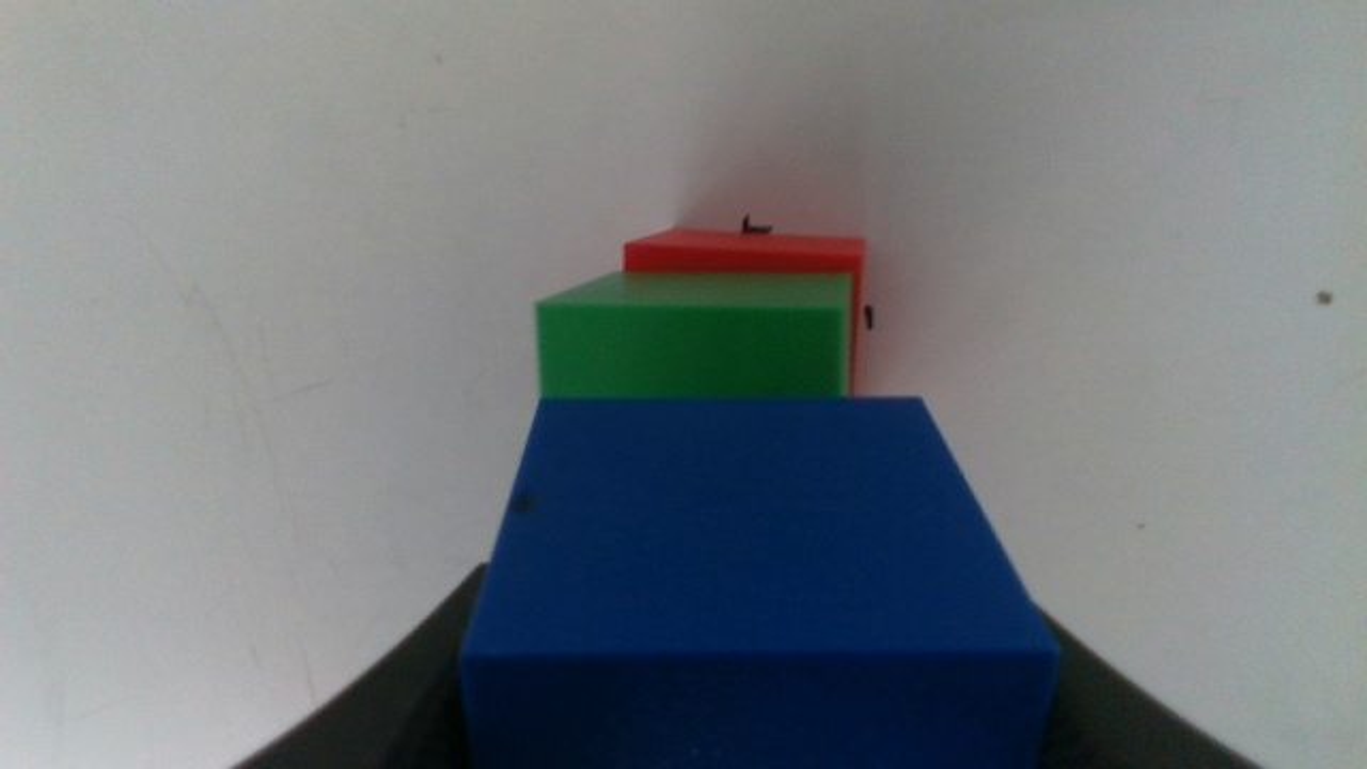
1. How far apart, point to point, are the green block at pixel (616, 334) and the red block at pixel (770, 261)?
roughly 7.0 centimeters
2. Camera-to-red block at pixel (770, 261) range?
Close to 21.2 centimeters.
